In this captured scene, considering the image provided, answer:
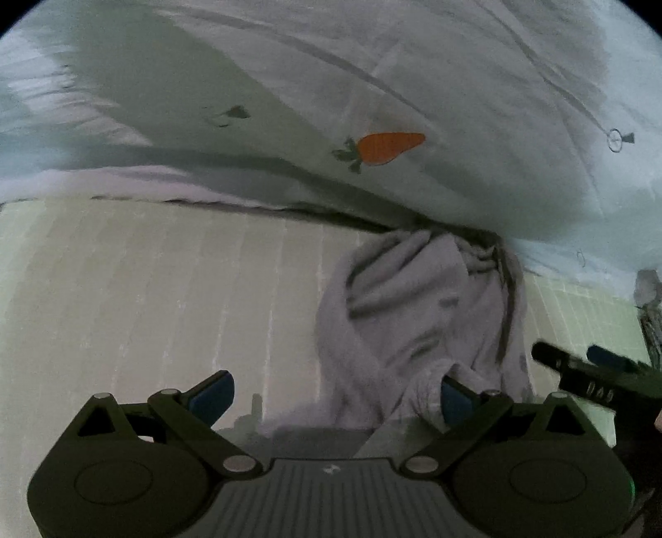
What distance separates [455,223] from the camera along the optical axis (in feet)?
0.971

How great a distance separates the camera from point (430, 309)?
236mm

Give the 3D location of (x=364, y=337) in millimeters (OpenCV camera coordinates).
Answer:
(25, 28, 231)

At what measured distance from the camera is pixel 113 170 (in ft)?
0.878

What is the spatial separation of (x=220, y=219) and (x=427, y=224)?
0.690ft

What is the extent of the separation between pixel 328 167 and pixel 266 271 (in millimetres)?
104

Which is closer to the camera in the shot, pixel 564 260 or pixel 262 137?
pixel 262 137

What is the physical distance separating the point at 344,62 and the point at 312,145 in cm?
7.5

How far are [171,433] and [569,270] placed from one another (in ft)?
1.775

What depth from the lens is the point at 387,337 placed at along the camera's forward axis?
22.8 cm

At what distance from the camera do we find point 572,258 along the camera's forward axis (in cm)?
38.1

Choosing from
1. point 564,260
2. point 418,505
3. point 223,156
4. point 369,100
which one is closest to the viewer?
point 418,505

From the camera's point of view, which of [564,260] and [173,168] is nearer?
[173,168]

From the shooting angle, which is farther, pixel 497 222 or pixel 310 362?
pixel 497 222

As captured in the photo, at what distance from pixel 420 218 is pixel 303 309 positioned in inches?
6.10

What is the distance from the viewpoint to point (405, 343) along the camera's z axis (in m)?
0.223

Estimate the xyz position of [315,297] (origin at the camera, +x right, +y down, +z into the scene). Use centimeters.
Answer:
(-1.3, -0.3, 26.1)

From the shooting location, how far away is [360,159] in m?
0.230

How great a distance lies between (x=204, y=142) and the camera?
0.241 meters

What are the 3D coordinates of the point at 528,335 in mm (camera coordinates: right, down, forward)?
(227, 40, 302)

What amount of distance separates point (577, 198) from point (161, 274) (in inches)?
16.70

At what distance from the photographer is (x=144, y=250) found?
244 millimetres

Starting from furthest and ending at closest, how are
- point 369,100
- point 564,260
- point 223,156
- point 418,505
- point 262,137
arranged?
point 564,260 > point 223,156 > point 262,137 > point 369,100 > point 418,505
